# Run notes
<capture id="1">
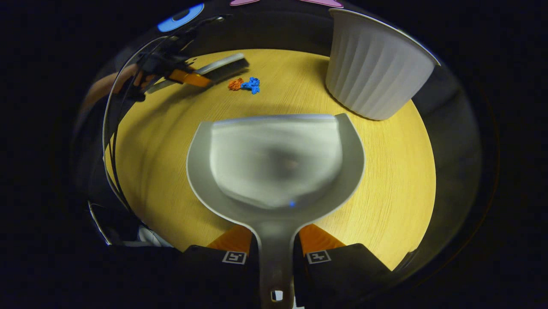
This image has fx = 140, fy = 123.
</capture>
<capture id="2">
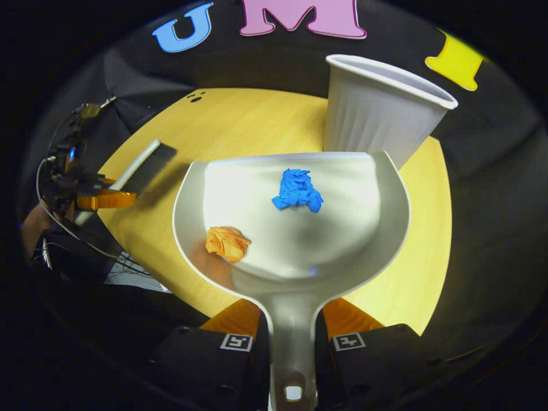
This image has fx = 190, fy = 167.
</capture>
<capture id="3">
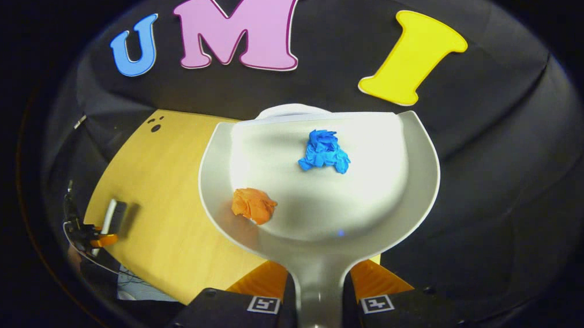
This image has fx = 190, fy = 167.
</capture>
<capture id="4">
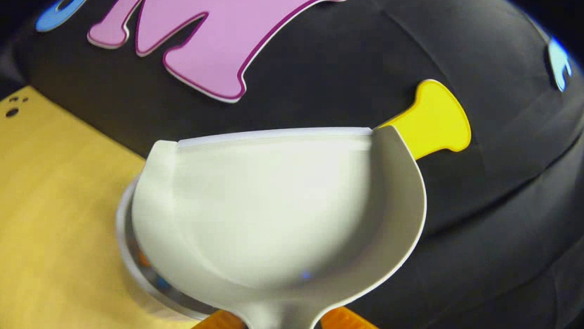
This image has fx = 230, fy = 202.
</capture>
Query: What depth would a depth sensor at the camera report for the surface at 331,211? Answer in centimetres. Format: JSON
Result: {"value_cm": 16.1}
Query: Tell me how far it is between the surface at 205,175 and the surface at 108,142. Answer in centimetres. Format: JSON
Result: {"value_cm": 20.3}
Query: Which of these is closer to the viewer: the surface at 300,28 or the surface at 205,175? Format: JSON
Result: {"value": "surface at 205,175"}
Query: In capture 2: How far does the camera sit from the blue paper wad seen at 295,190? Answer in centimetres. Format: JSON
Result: {"value_cm": 16.4}
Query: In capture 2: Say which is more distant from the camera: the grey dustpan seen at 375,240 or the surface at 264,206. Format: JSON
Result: {"value": "surface at 264,206"}
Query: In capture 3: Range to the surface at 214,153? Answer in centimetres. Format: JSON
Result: {"value_cm": 17.0}
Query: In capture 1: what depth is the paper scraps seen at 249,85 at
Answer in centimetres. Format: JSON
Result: {"value_cm": 23.7}
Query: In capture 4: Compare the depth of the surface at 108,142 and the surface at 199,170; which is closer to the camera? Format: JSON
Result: {"value": "surface at 199,170"}
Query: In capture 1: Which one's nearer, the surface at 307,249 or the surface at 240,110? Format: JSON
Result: {"value": "surface at 307,249"}
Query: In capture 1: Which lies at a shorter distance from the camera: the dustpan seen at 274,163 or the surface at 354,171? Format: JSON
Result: {"value": "surface at 354,171"}
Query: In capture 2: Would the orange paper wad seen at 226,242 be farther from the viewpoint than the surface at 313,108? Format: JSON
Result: {"value": false}
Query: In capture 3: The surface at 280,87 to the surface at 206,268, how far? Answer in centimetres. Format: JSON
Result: {"value_cm": 55.9}
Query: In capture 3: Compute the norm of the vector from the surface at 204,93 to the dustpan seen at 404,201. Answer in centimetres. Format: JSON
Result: {"value_cm": 60.3}
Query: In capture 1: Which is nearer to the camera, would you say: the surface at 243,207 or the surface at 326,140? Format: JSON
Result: {"value": "surface at 243,207"}
